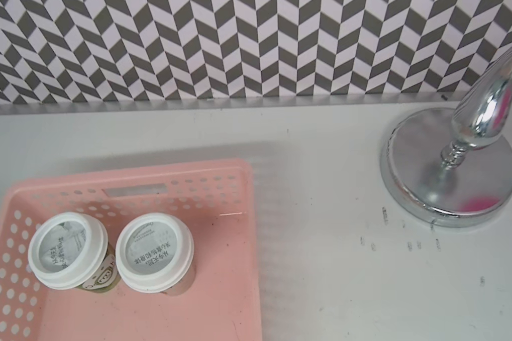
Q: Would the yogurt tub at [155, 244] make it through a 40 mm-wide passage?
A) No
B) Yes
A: A
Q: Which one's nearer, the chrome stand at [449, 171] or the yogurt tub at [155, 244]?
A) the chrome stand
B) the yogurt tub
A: B
